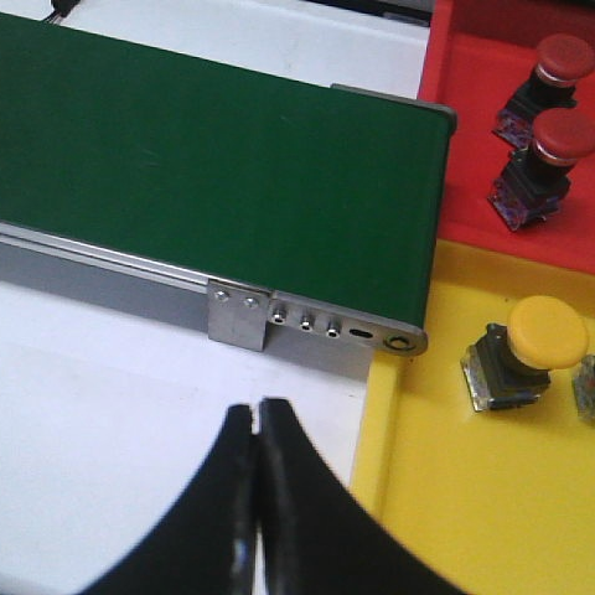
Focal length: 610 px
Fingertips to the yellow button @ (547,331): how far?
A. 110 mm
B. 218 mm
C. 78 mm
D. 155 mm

B

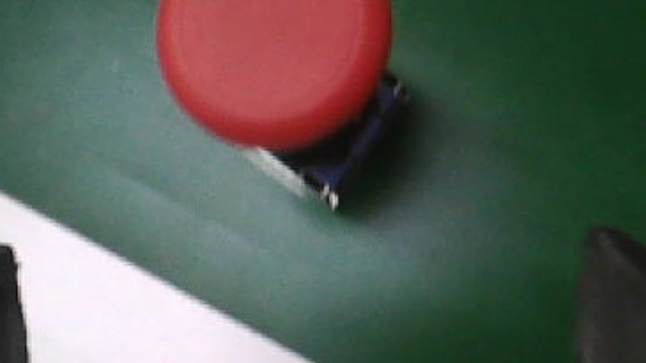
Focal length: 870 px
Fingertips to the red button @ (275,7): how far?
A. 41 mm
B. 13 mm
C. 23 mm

A

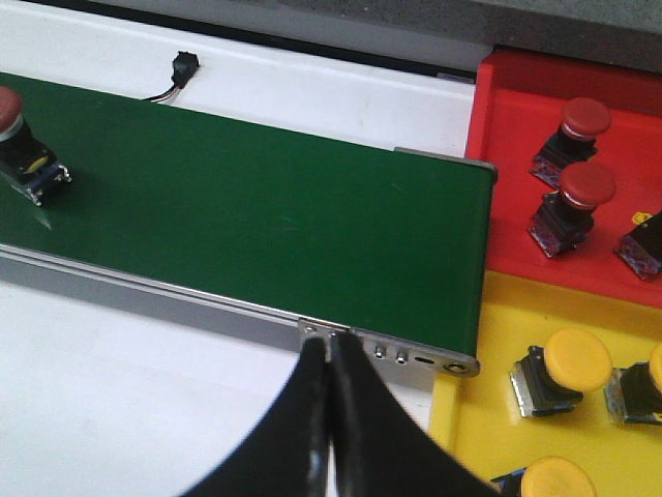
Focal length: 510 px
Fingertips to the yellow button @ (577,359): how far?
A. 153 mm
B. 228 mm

B

